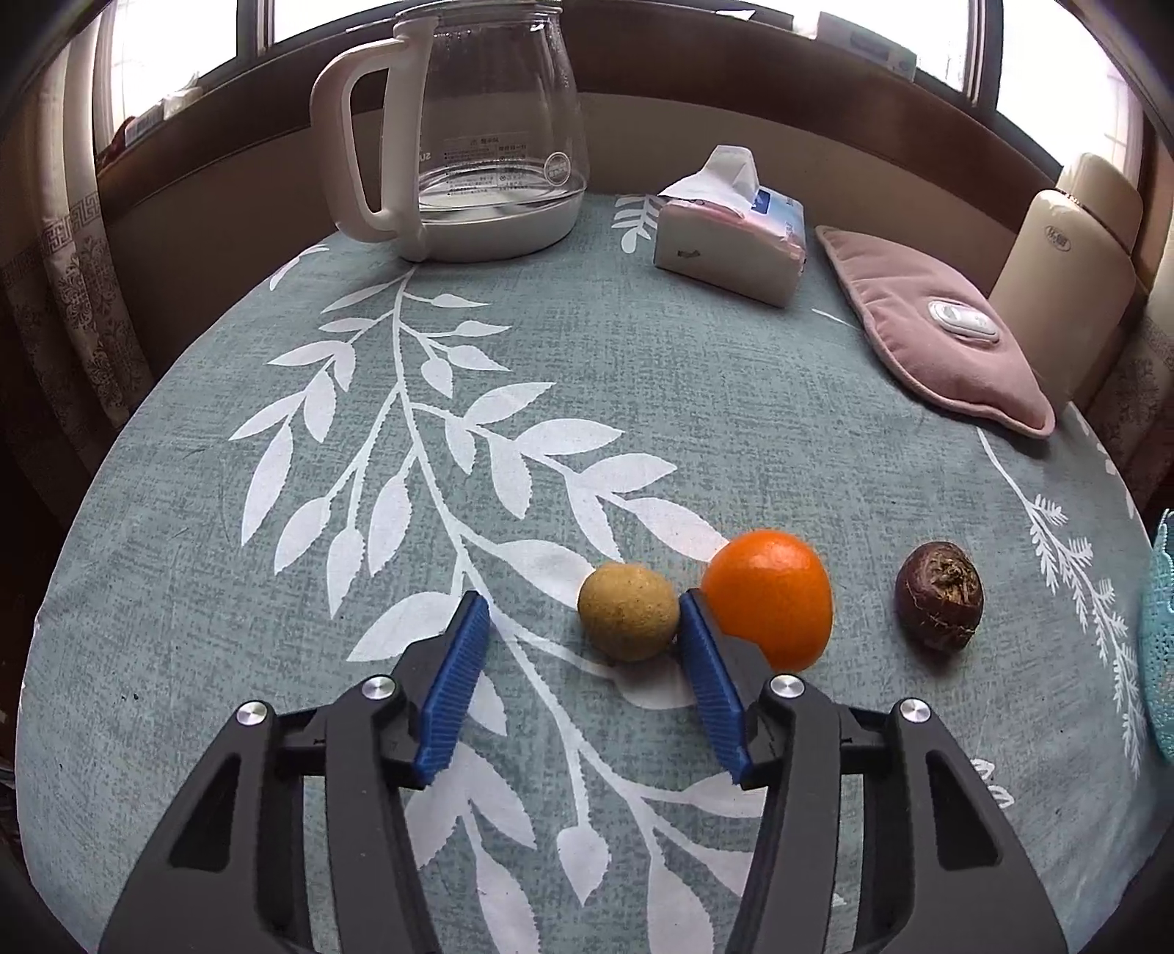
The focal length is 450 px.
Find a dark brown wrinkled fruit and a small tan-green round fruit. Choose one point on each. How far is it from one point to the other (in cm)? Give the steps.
Dark brown wrinkled fruit: at (940, 606), depth ≈ 11.0 cm
Small tan-green round fruit: at (628, 613), depth ≈ 10.8 cm
Gap in the image plane ≈ 10.6 cm
Depth gap = 11.0 - 10.8 = 0.2 cm
Distance = √(gap in the image plane² + depth gap²) = √(10.6² + 0.2²) = 10.6 cm
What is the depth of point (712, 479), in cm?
15.8
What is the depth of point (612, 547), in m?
0.140
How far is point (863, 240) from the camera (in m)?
0.282
